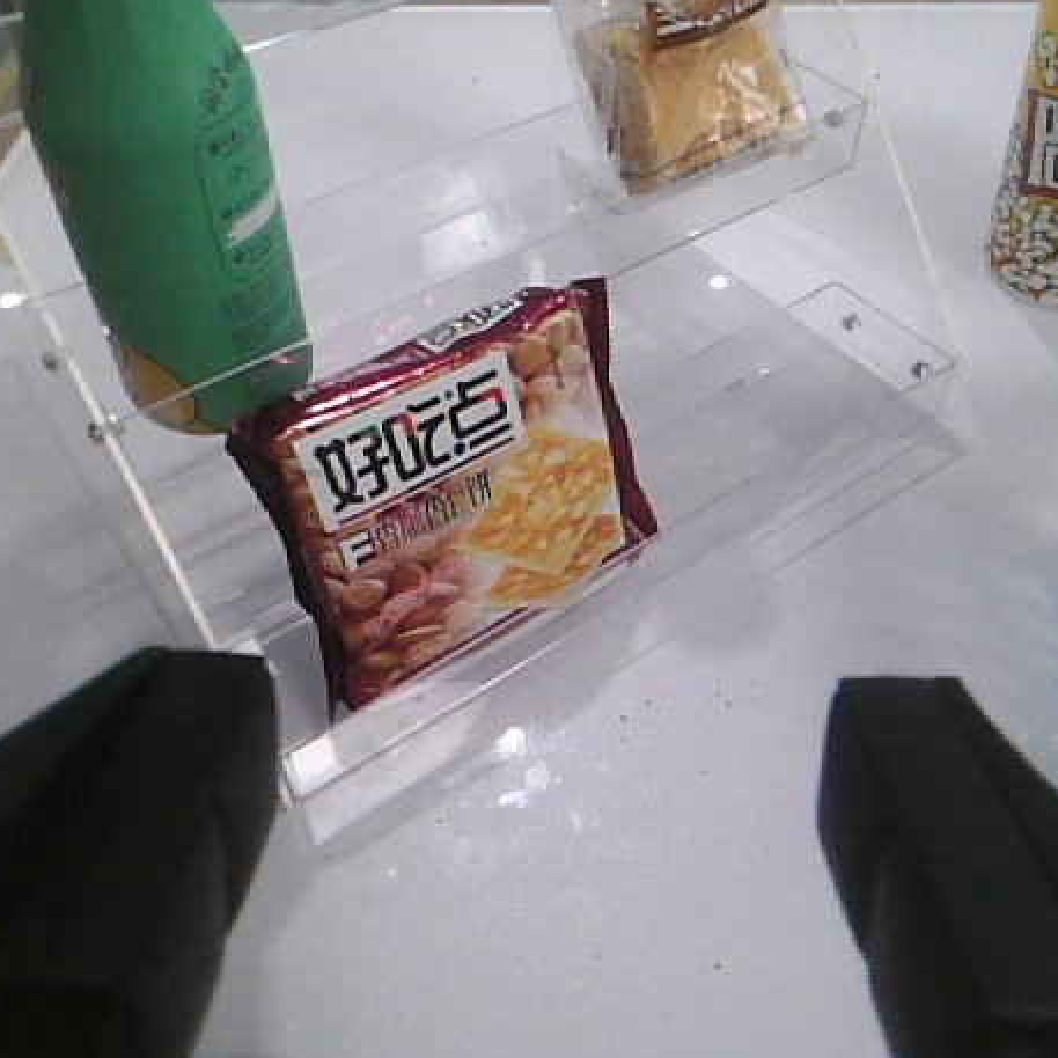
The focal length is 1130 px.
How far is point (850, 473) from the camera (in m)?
0.520
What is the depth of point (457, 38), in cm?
81.9
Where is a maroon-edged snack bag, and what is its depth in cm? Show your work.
Pixel: (450, 489)
Edges: (290, 565), (619, 416)
Size in pixels = sqrt((619 - 290)^2 + (565 - 416)^2) = 361 px
Real size ≈ 13.6 cm
Depth = focal length * real size / size in pixels = 1130 * 13.6 / 361 = 42.6 cm
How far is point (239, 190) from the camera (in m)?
0.339
